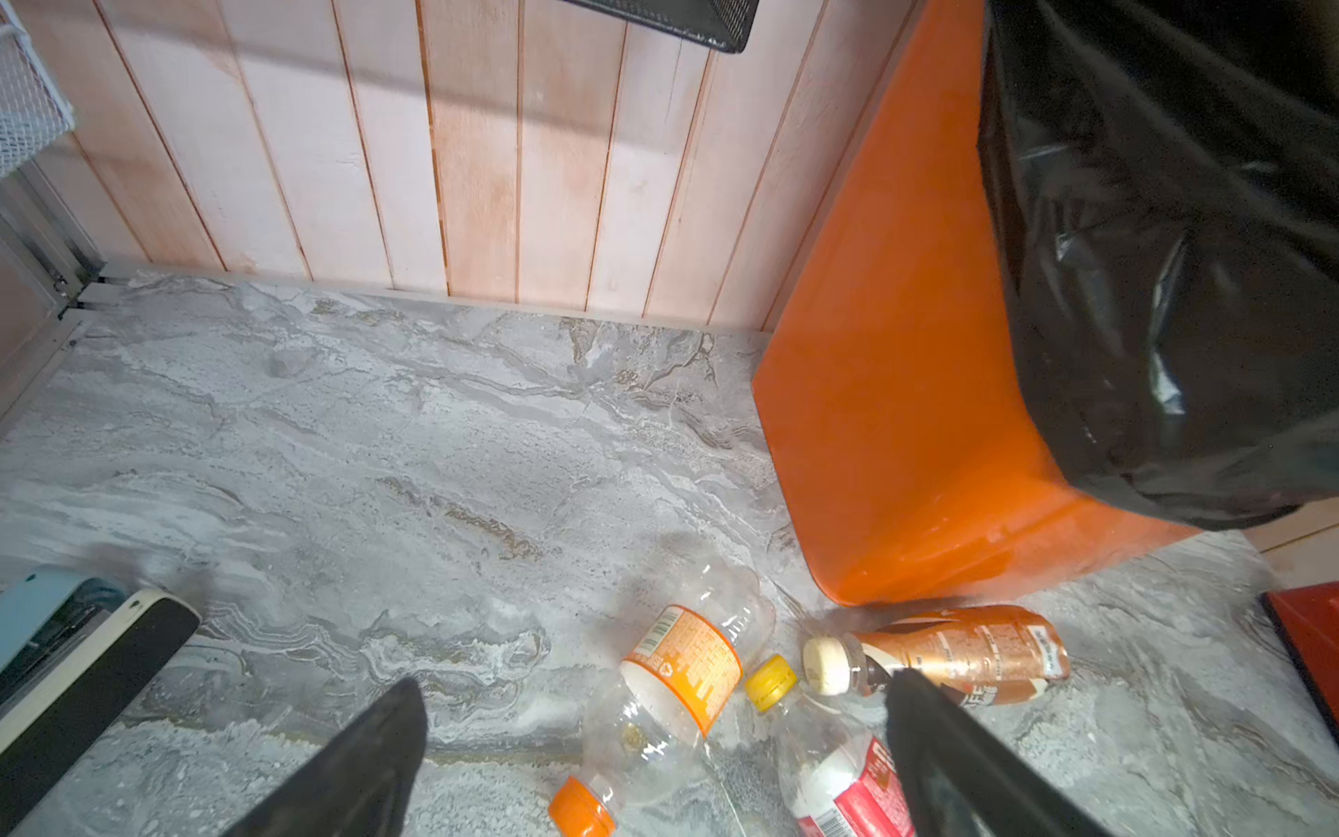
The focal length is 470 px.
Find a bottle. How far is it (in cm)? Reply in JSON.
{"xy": [653, 710], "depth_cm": 24.6}
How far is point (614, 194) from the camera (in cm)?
42.3
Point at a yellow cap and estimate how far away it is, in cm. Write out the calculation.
Position in the image: (774, 678)
Opposite edges: (751, 701), (788, 665)
Size in the image = √((788 - 751)² + (701 - 665)²) = 52 px
Real size ≈ 2.8 cm
Depth = focal length × real size / size in the image = 470 × 2.8 / 52 = 25.3 cm
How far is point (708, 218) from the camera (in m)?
0.452
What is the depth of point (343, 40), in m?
0.321
